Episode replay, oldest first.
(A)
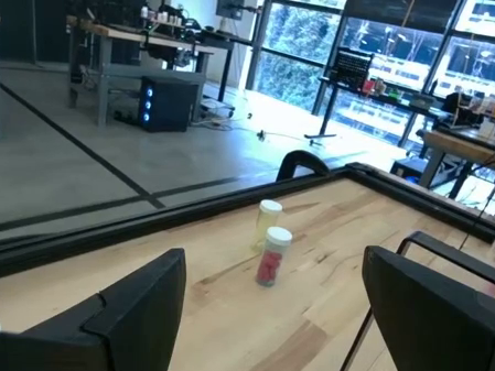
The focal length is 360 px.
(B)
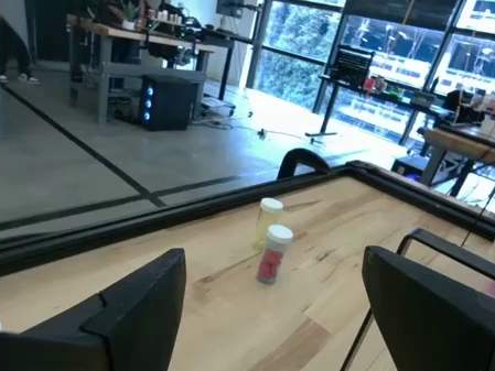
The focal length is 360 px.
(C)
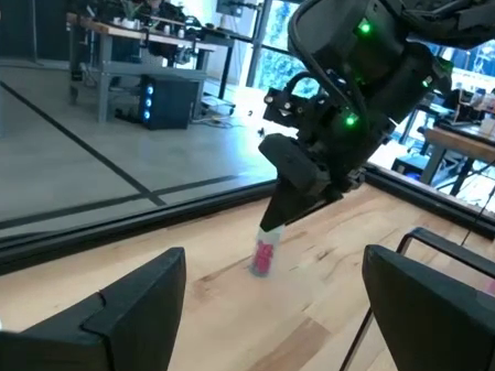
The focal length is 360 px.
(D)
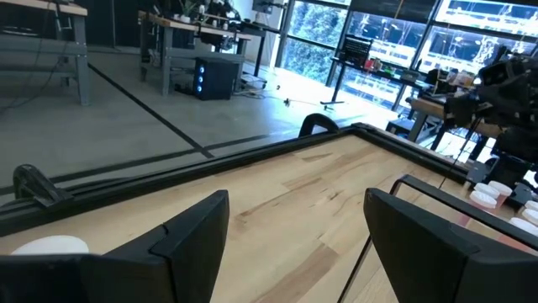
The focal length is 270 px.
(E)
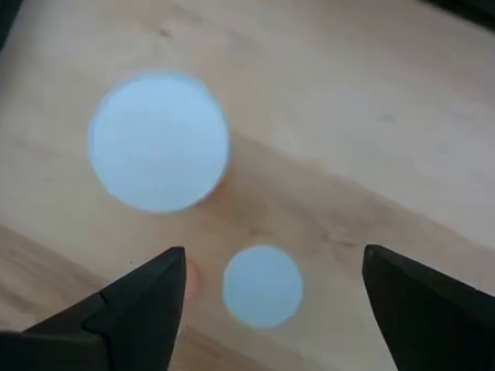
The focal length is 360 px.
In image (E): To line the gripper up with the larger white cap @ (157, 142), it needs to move 1.4 inches left.
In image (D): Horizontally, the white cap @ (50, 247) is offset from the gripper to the left.
